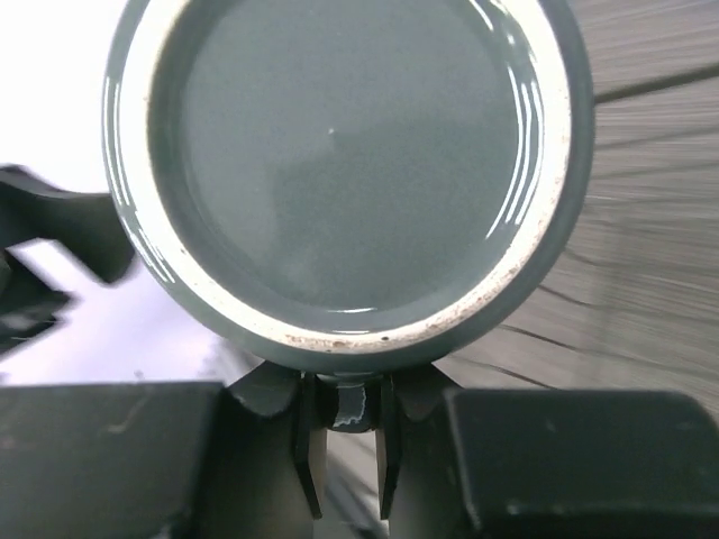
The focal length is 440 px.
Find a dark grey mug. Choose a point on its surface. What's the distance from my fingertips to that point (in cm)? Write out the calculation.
Where the fingertips would meet: pixel (352, 322), depth ≈ 14.9 cm
Dark grey mug: pixel (348, 180), depth ≈ 8.2 cm
Ahead = object depth - fingertip depth = 8.2 - 14.9 = -6.7 cm
Right of the fingertips ≈ 0.0 cm
Down from the fingertips ≈ -3.5 cm
Straight-line distance = √(ahead² + right² + down²) = √((-6.7)² + 0.0² + (-3.5)²) = 7.6 cm
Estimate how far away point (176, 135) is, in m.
0.08
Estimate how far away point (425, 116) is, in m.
0.08
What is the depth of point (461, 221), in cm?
8.2
